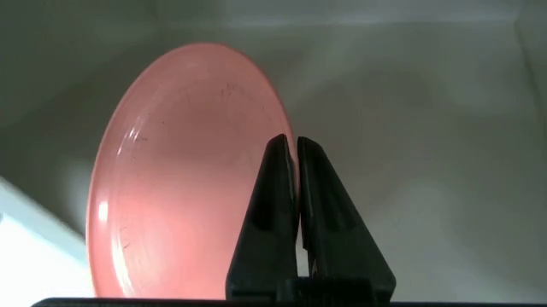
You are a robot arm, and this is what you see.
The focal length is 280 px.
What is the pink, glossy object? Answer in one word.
Plate
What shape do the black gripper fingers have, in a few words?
Tapered, like narrow wedges
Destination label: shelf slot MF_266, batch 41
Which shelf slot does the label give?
The label gives shelf slot MF_266.
How far does the spot at pixel (x=461, y=193) lie from the point of view of this shot?
Roughly 24.0 cm from the viewpoint.
What distance separates the plate at (x=179, y=162) from the camera?
About 18.1 cm from the camera.
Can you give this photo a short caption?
Gripper at a pink plate's rim
